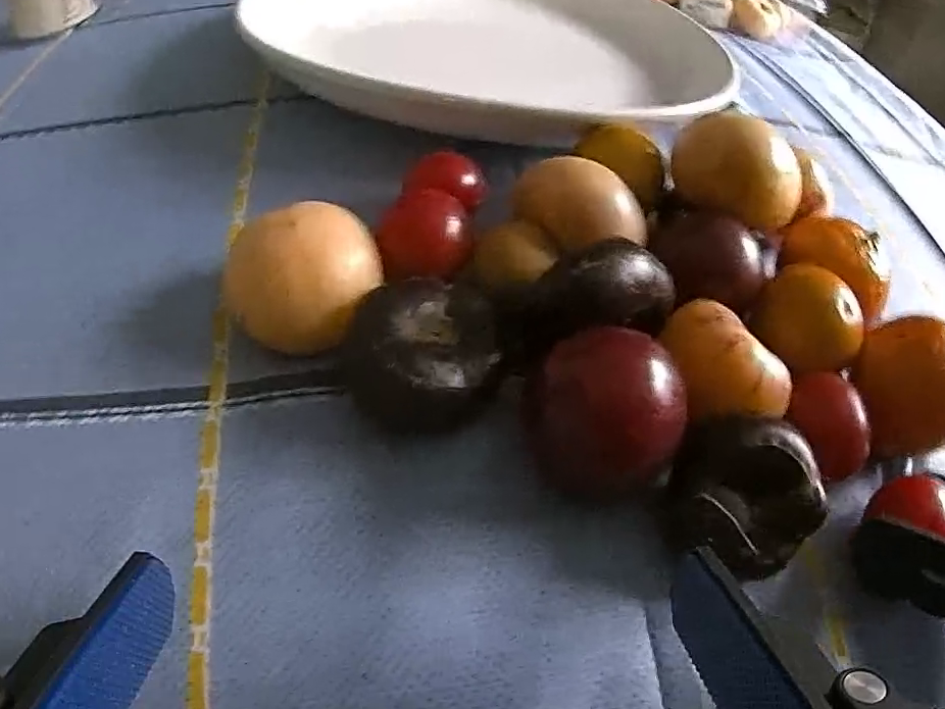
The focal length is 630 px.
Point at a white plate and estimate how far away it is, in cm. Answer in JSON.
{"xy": [459, 41], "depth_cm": 31.6}
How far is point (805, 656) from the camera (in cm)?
7.2
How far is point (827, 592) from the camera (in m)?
0.140
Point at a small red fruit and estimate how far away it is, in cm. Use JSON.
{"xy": [425, 235], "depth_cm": 17.6}
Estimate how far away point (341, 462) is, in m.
0.157
